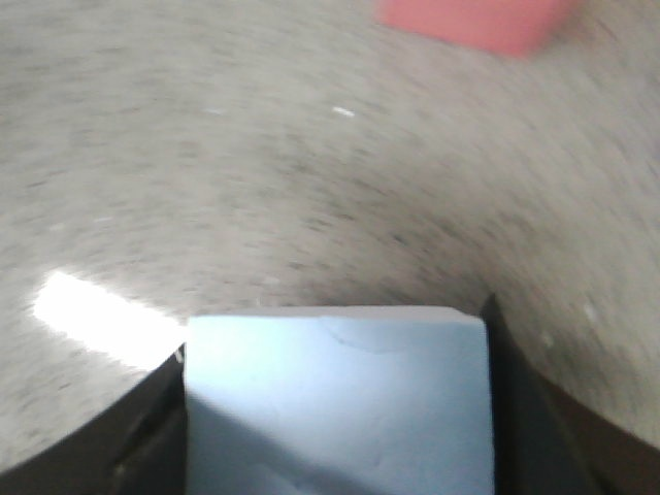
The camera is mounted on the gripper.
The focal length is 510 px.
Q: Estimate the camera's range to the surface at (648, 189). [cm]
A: The surface at (648, 189) sits about 20.9 cm away.
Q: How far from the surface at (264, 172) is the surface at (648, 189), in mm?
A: Estimated: 157 mm.
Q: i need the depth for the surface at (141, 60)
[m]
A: That's 0.207 m.
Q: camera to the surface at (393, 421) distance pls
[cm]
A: The camera is 9.6 cm from the surface at (393, 421).
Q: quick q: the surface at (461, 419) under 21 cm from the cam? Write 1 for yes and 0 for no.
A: 1
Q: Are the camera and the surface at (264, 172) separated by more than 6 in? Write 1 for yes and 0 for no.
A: 1
